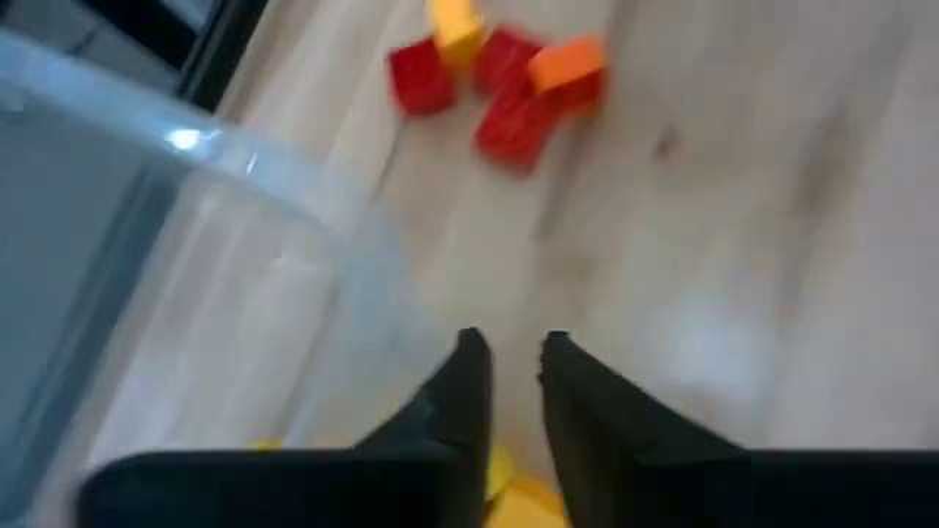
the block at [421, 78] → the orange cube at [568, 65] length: 3.1 inches
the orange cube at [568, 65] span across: 1.3 inches
